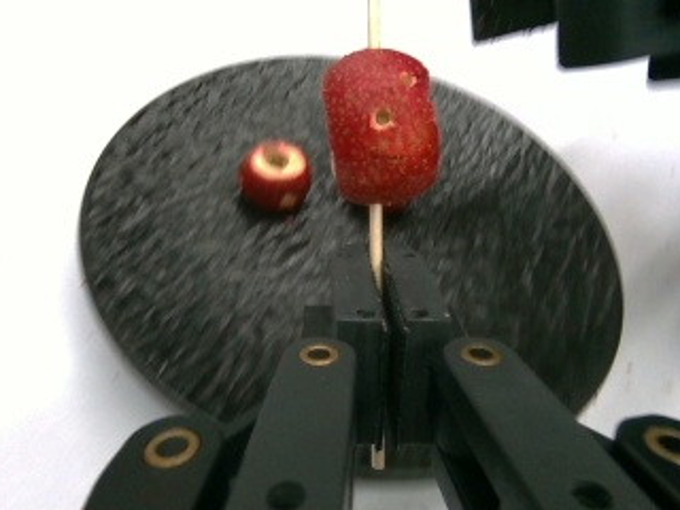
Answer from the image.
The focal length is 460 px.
Q1. Depth of the point at 24,111 from the viewer? Use a full sentence.
A1. In camera coordinates, the point at 24,111 has a depth of 0.215 meters.

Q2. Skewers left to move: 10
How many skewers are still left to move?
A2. There are 10 skewers left to move.

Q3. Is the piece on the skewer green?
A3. No, it's red.

Q4. What is the depth value of the point at 52,247? Use a full sentence.
A4. The point at 52,247 appears at a camera distance of 0.172 meters.

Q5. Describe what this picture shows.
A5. A black gripper holds a thin wooden stick with a red, speckled, fruit-like piece on it above a round dark plate, where a smaller red piece rests on a white surface's backdrop.

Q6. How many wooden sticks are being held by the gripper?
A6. Just one

Q7. Tell me how far into the scene the point at 224,353 sits, measured from the camera. Use a full sentence.
A7. The depth of the point at 224,353 is 0.141 meters.

Q8. Out of the point at 294,217 and the point at 434,296, which one is the farther away? Use a full sentence.
A8. Comparing how far the point at 294,217 and the point at 434,296 are from the camera, the farther is the point at 294,217.

